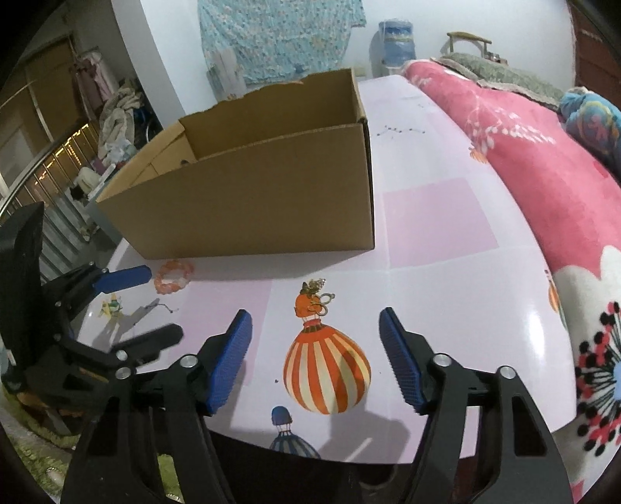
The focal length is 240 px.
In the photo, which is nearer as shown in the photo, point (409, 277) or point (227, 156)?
point (227, 156)

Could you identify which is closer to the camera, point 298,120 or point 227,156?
point 227,156

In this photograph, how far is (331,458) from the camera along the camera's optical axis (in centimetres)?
10.9

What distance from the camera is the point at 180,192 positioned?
0.527ft

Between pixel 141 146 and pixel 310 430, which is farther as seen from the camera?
pixel 141 146

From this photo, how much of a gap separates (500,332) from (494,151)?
0.783 feet

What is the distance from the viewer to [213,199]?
0.166 m

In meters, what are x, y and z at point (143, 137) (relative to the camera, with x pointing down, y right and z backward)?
(-1.010, -1.489, -1.453)

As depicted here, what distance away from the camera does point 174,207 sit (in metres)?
0.176

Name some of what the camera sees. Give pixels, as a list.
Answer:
- orange bead bracelet (174, 276)
- railing (58, 163)
- pink floral blanket (543, 186)

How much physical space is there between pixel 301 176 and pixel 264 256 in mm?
103

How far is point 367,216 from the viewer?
16.9 cm

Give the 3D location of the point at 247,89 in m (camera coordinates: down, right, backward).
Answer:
(-1.463, -0.620, -1.677)

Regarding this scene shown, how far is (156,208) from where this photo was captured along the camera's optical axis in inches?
7.03

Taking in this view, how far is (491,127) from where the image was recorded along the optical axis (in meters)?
0.239

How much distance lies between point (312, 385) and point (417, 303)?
94mm

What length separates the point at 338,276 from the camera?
19.2cm

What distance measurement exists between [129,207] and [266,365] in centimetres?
19.9
